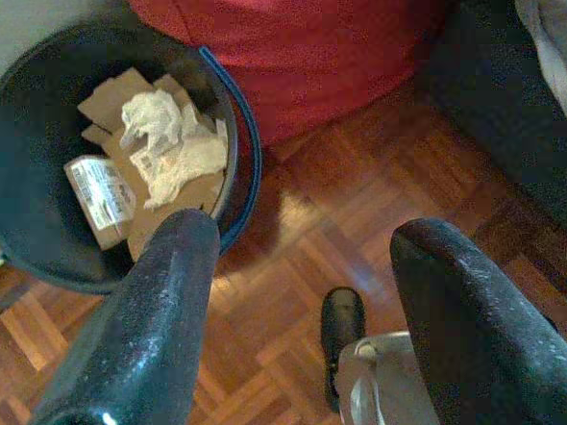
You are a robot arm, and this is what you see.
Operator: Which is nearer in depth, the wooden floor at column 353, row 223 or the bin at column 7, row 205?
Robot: The bin
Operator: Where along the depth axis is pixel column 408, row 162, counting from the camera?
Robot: 662 millimetres
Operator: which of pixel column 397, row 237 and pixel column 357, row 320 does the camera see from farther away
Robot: Pixel column 357, row 320
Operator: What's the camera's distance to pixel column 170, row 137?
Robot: 520 millimetres
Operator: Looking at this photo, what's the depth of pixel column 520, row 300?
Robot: 67 millimetres
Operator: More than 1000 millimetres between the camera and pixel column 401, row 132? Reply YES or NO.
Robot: NO
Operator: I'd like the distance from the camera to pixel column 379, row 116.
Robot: 672 millimetres
